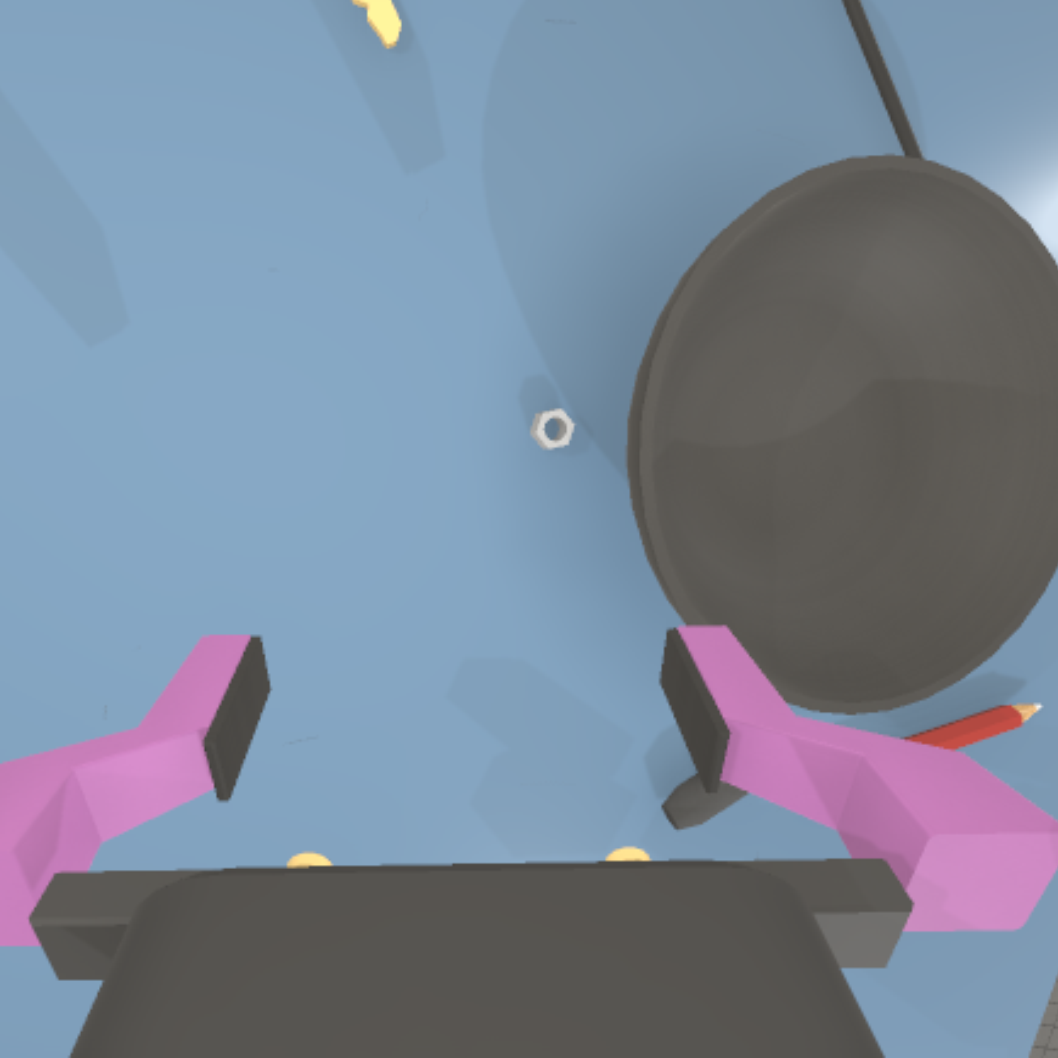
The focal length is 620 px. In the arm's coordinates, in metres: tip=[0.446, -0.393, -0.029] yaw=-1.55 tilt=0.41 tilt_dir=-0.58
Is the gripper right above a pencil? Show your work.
Pencil: at (976, 728)
Going straight down, the gripper lands at: (417, 588)
Gap right in the picture ≈ 0.184 m
Gap up in the picture ≈ -0.062 m
Picture right, in the arm's axes = (cos(yaw), sin(yaw)) = (cos(-1.55), sin(-1.55)) = (0.021, -1.000)
Picture up, in the arm's axes = (-sin(yaw), cos(yaw)) = (1.000, 0.021)
Move = gap right · picture right + gap up · picture up = 0.184 · (0.021, -1.000) + (-0.062) · (1.000, 0.021) = (-0.058, -0.185) m
Goal = tip + move = (0.446, -0.393) + (-0.058, -0.185) = (0.388, -0.578) m
Length of the move = √((-0.058)² + (-0.185)²) = 0.194 m
Lined up (within 0.02 m)? 0.194 ≥ 0.02, so no
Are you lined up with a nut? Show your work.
Nut: at (563, 429)
Going straight down, the gripper lands at: (417, 588)
Gap right in the picture ≈ 0.040 m
Gap up in the picture ≈ 0.040 m
Picture right, in the arm's axes = (cos(yaw), sin(yaw)) = (cos(-1.55), sin(-1.55)) = (0.021, -1.000)
Picture up, in the arm's axes = (-sin(yaw), cos(yaw)) = (1.000, 0.021)
Move = gap right · picture right + gap up · picture up = 0.040 · (0.021, -1.000) + 0.040 · (1.000, 0.021) = (0.041, -0.039) m
Goal = tip + move = (0.446, -0.393) + (0.041, -0.039) = (0.487, -0.432) m
Length of the move = √(0.041² + (-0.039)²) = 0.057 m
Lined up (within 0.02 m)? 0.057 ≥ 0.02, so no
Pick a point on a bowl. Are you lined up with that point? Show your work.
Bowl: at (864, 431)
Going straight down, the gripper lands at: (417, 588)
Gap right in the picture ≈ 0.138 m
Gap up in the picture ≈ 0.037 m
Picture right, in the arm's axes = (cos(yaw), sin(yaw)) = (cos(-1.55), sin(-1.55)) = (0.021, -1.000)
Picture up, in the arm's axes = (-sin(yaw), cos(yaw)) = (1.000, 0.021)
Move = gap right · picture right + gap up · picture up = 0.138 · (0.021, -1.000) + 0.037 · (1.000, 0.021) = (0.040, -0.137) m
Goal = tip + move = (0.446, -0.393) + (0.040, -0.137) = (0.486, -0.530) m
Length of the move = √(0.040² + (-0.137)²) = 0.143 m
Lined up (within 0.02 m)? 0.143 ≥ 0.02, so no
